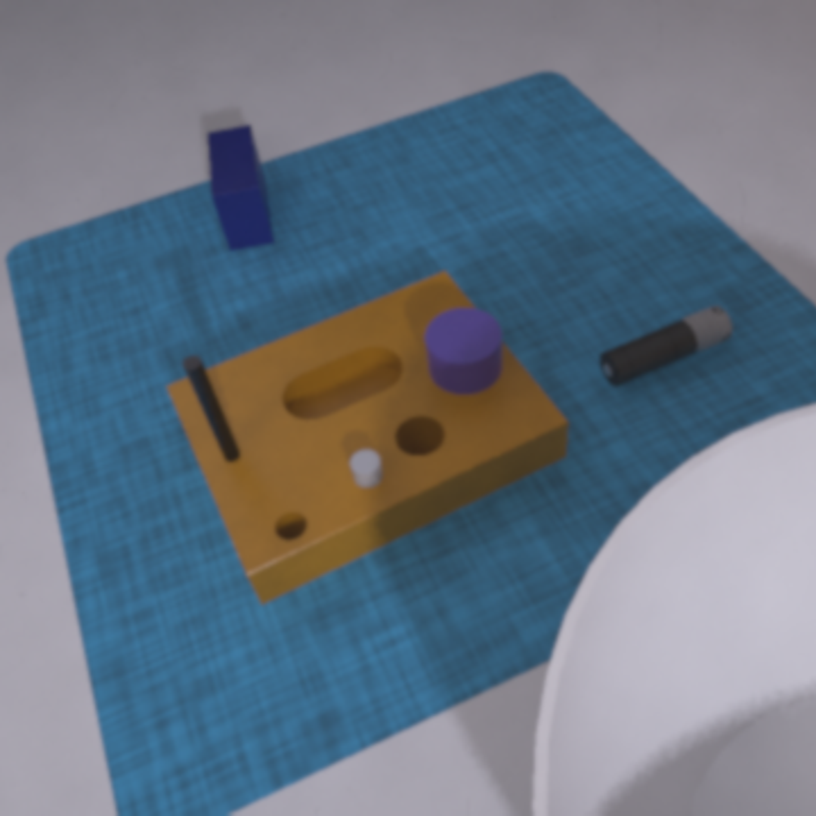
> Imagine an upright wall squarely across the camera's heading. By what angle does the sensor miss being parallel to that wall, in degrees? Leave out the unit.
51
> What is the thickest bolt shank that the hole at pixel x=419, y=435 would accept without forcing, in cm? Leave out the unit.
2.2
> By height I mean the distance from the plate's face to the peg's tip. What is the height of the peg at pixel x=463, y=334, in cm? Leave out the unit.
2.1
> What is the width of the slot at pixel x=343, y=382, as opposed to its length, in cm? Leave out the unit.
3.0
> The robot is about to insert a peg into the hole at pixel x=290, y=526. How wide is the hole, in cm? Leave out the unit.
1.4
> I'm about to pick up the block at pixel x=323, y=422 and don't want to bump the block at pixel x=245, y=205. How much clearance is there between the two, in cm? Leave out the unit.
10.2
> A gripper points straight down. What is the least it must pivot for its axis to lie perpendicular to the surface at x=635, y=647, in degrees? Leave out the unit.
70
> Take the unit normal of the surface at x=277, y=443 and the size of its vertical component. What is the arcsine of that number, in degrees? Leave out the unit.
90
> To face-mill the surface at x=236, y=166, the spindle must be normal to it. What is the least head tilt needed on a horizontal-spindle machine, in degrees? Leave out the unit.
90
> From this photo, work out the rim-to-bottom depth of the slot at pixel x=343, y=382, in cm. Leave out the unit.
1.4
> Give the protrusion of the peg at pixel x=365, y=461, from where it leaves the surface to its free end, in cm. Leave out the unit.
1.0
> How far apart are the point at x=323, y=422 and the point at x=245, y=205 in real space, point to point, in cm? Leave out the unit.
16.6
